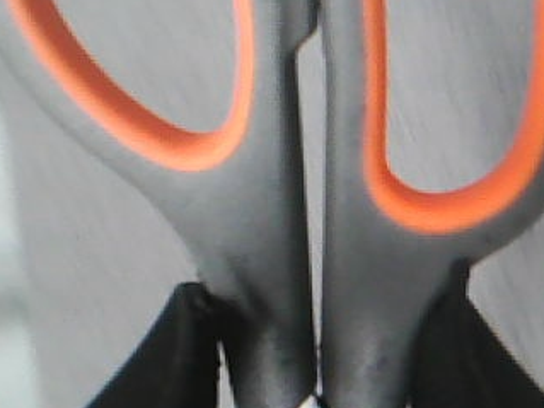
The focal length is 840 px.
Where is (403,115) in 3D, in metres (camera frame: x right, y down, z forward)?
(0.048, -0.032, 0.306)

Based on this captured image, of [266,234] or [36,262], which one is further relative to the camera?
[36,262]

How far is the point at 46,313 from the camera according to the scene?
0.517 m

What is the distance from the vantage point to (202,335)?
100 millimetres

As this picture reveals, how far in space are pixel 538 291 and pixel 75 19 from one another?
30.0 cm

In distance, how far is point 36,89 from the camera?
0.359ft

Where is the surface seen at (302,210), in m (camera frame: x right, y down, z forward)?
(0.004, 0.001, 0.115)

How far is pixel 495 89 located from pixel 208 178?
0.189 meters

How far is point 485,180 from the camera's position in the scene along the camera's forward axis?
0.372 ft

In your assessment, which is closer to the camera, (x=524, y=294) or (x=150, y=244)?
(x=524, y=294)

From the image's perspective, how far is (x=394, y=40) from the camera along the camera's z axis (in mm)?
304

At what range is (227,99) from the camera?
379 mm

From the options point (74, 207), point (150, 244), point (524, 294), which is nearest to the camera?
point (524, 294)

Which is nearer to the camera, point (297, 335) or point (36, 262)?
point (297, 335)

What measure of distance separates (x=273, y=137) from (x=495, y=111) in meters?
0.186

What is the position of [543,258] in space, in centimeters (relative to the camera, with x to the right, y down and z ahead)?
(8.8, 1.8, 27.1)

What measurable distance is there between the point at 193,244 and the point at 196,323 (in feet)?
0.047

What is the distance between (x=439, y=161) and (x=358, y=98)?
196 millimetres

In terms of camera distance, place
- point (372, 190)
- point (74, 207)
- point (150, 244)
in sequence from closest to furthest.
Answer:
point (372, 190), point (150, 244), point (74, 207)

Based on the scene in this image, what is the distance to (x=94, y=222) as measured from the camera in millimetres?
469

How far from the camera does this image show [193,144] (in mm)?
111

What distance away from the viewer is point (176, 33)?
40.2cm
